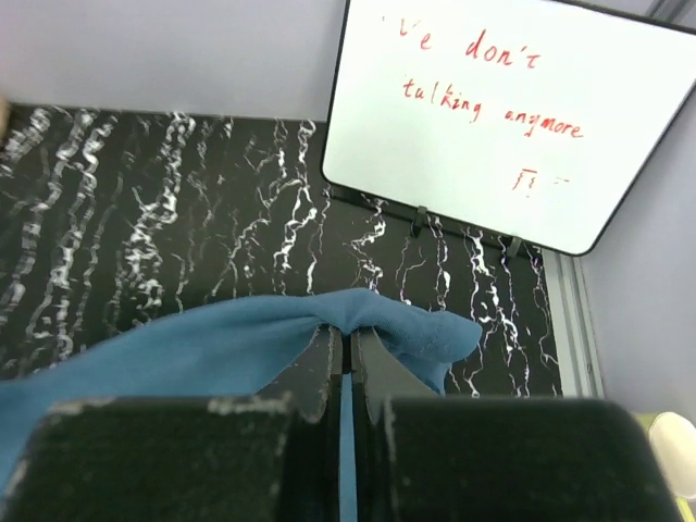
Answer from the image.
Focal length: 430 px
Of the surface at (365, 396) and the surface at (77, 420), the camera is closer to the surface at (77, 420).
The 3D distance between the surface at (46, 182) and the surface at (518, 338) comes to 29.7 inches.
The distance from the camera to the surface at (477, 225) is 25.0 inches.
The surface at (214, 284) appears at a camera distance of 23.9 inches.
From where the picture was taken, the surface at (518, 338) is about 23.3 inches away.
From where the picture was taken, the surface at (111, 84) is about 26.7 inches away.
